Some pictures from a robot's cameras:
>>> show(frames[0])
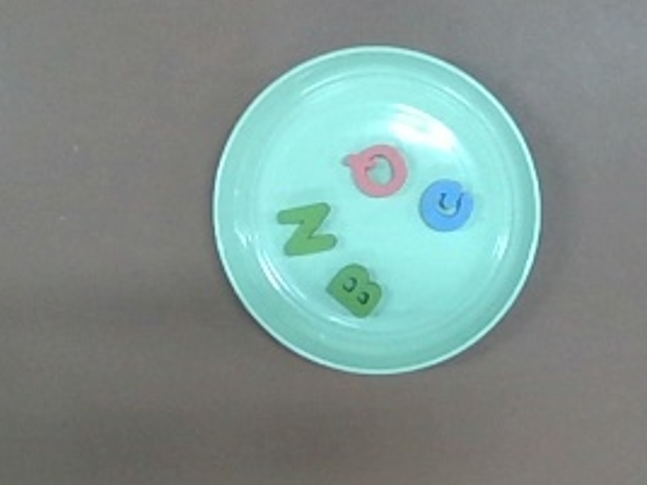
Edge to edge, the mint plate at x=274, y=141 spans 20.0 cm.
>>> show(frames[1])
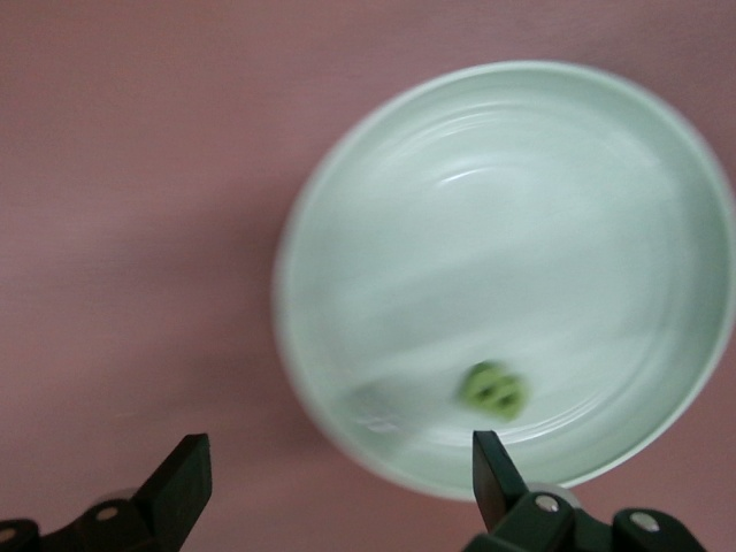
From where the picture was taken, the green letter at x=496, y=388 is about 22.4 cm away.
